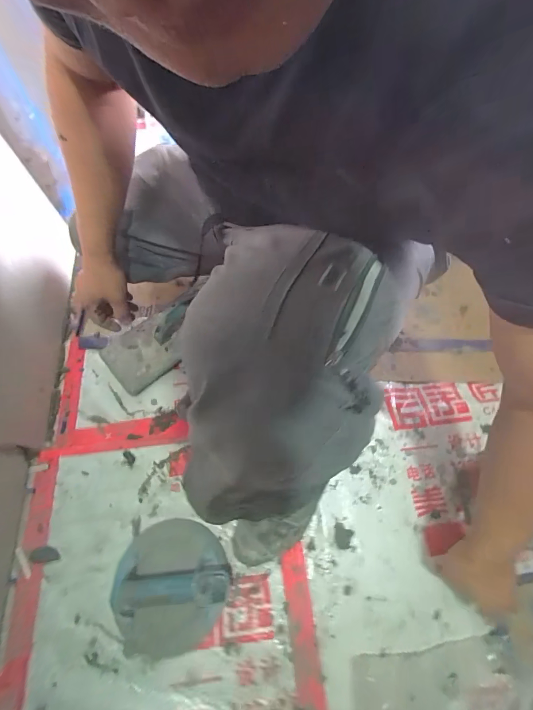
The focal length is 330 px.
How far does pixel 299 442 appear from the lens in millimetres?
208

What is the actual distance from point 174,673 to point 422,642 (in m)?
0.407

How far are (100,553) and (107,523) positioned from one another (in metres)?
0.051

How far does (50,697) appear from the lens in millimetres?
533

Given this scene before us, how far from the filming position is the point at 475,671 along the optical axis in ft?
1.733

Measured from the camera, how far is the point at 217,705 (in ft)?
1.729

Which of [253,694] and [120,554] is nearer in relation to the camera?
[253,694]

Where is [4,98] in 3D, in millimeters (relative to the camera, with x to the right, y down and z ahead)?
(-544, -533, 683)

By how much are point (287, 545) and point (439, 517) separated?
290 mm

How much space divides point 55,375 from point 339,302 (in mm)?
784

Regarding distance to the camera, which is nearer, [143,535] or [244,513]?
[244,513]

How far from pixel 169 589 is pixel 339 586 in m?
0.283

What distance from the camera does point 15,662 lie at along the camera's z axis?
21.60 inches

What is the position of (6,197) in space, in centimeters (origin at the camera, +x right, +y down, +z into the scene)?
(-51.7, -31.4, 65.8)

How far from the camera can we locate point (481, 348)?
30.68 inches

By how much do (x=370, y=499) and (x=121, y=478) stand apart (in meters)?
0.482

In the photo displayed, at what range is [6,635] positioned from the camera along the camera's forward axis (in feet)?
1.825

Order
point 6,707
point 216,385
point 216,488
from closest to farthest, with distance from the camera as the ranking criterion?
point 216,385 < point 216,488 < point 6,707

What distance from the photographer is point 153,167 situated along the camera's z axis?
1.781 feet

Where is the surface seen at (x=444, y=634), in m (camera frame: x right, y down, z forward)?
(0.293, 0.459, 0.557)

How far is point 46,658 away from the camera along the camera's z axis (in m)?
0.551

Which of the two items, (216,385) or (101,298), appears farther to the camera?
(101,298)

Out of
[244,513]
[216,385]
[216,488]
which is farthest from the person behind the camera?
[244,513]
